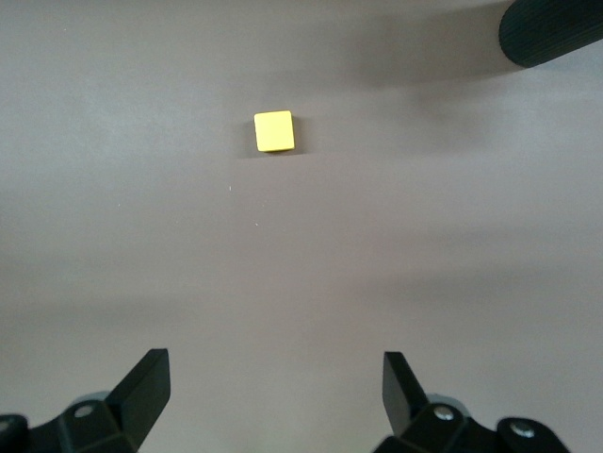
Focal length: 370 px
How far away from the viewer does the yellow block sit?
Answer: around 491 millimetres
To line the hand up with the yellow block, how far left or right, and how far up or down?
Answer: 27 millimetres to the left and 159 millimetres up
